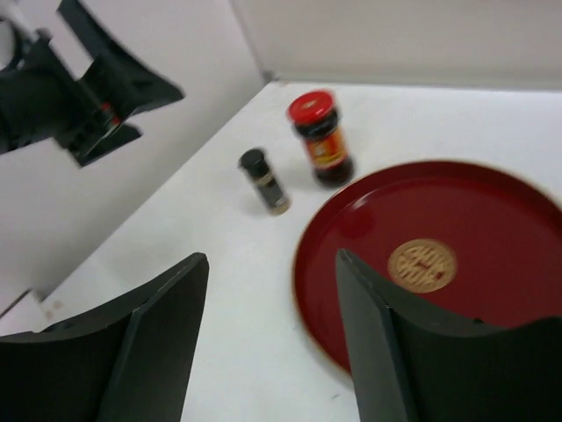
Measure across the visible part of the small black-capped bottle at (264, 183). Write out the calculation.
True size ≈ 10.9 cm
Edge pixels: (247, 151), (280, 213)
Size in the image = √((280 - 247)² + (213 - 151)²) = 70 px
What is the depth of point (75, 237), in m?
0.702
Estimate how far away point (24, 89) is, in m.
0.264
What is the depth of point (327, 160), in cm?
49.3
